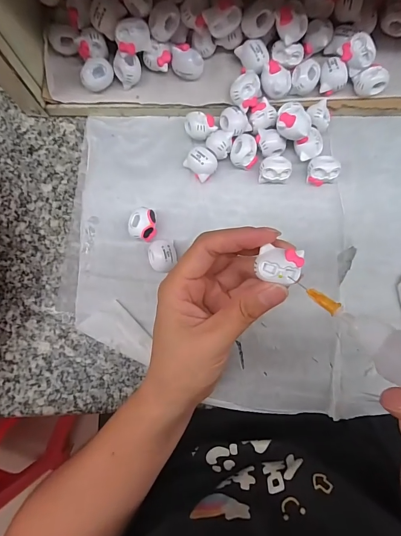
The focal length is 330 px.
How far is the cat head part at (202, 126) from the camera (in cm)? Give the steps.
Endpoints: (184, 126), (217, 126)
Actual size ≈ 2.7 cm
Apparent size = 217 − 184 = 33 px
Distance = focal length × actual size ÷ apparent size = 330 × 2.7 ÷ 33 = 27.0 cm
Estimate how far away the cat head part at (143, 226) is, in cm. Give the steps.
Endpoints: (145, 207), (145, 241)
Actual size ≈ 2.7 cm
Apparent size = 241 − 207 = 34 px
Distance = focal length × actual size ÷ apparent size = 330 × 2.7 ÷ 34 = 26.2 cm
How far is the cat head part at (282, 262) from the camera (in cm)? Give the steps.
Endpoints: (255, 260), (301, 270)
Actual size ≈ 2.5 cm
Apparent size = √((301 − 255)² + (270 − 260)²) = 47 px
Distance = focal length × actual size ÷ apparent size = 330 × 2.5 ÷ 47 = 17.6 cm
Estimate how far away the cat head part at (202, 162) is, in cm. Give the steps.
Endpoints: (189, 151), (213, 174)
Actual size ≈ 2.7 cm
Apparent size = √((213 − 189)² + (174 − 151)²) = 33 px
Distance = focal length × actual size ÷ apparent size = 330 × 2.7 ÷ 33 = 27.0 cm
